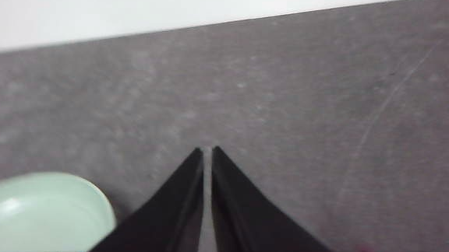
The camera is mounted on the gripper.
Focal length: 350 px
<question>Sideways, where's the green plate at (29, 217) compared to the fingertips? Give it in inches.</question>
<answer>Left by 6.5 in.</answer>
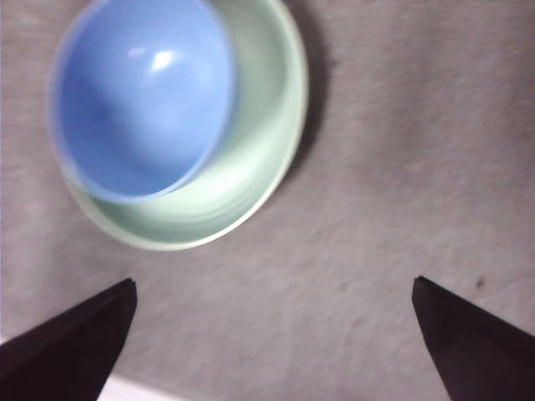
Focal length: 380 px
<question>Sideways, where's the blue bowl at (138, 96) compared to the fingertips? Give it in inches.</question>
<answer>Left by 4.2 in.</answer>
